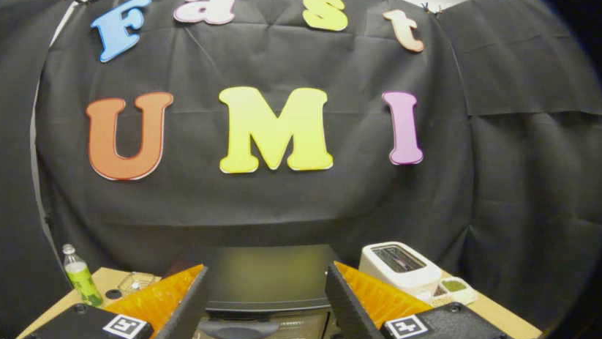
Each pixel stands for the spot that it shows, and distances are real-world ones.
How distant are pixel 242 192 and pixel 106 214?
45.0cm

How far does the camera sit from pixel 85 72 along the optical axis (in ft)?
1.742

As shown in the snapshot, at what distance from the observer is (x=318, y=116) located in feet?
2.476

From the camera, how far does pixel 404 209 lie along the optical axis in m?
0.811

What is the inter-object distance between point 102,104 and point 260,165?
59.2 cm

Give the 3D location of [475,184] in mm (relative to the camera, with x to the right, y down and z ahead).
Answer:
(814, 61, 885)

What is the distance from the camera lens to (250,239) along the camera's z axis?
0.650 m

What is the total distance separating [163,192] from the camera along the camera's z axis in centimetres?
60.5

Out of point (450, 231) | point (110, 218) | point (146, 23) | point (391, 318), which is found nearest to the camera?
point (391, 318)

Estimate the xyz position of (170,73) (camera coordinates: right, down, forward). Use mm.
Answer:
(-408, -368, 638)

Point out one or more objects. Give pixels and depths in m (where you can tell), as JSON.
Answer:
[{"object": "clear small container", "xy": [137, 282]}, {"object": "green-labelled bottle", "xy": [80, 279], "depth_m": 0.295}, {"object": "white pop-up toaster", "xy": [401, 266], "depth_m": 0.426}, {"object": "handle", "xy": [239, 331], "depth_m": 0.229}, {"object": "dark toaster oven", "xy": [265, 304], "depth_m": 0.275}]

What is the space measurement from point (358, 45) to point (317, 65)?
238 millimetres

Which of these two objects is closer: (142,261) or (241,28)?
(142,261)

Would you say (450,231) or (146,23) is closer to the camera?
(146,23)

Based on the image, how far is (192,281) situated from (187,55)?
32.10 inches

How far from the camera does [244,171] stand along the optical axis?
0.673 meters

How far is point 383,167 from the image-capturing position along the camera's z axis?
30.10 inches

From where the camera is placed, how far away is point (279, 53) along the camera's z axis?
750 mm
